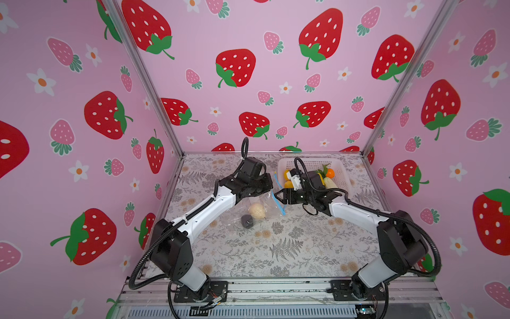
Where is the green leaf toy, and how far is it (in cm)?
(326, 170), 106.7 cm
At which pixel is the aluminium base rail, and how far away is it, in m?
(408, 297), 0.744 m
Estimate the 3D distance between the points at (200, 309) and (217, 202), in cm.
49.2
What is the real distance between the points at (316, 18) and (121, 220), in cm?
109.4
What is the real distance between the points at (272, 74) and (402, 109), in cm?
65.8
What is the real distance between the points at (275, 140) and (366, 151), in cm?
59.7
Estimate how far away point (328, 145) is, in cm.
124.4
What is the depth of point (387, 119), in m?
1.053
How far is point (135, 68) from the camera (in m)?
0.840
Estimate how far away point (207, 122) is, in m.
1.109
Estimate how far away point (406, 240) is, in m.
0.480
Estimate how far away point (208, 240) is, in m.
0.891
